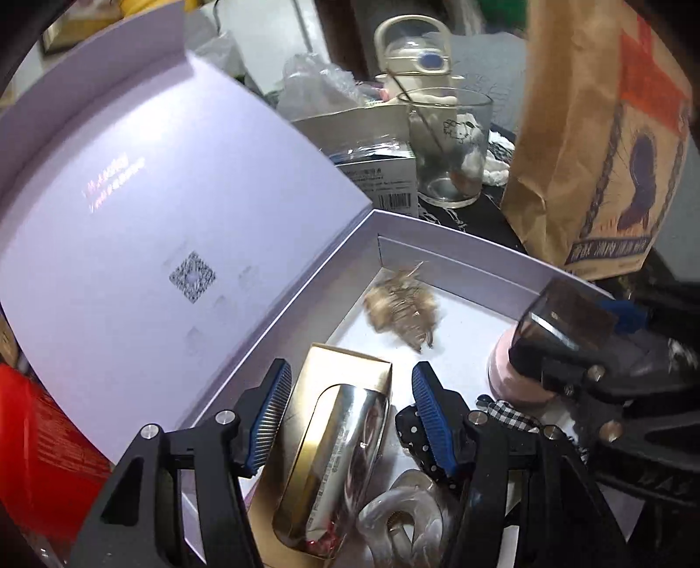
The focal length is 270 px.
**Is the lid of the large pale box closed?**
No, it is open.

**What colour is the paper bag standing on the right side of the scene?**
The paper bag is brown with red and dark printing.

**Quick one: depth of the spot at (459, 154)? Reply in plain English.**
Depth: 21.3 cm.

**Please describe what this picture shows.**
A black gripper with blue ridged pads is positioned over an open pale box holding a gold package and several small items, with a glass, a bottle and other objects behind it.

